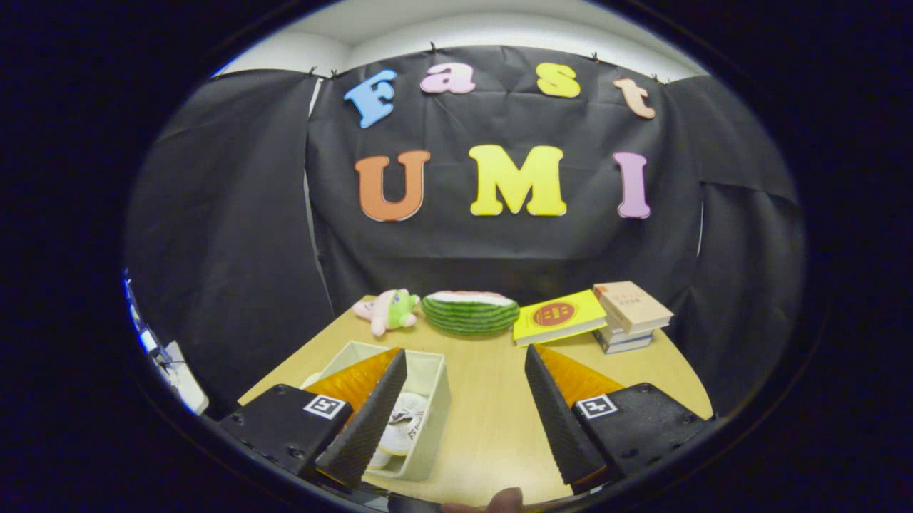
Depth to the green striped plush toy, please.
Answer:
~64.3 centimeters
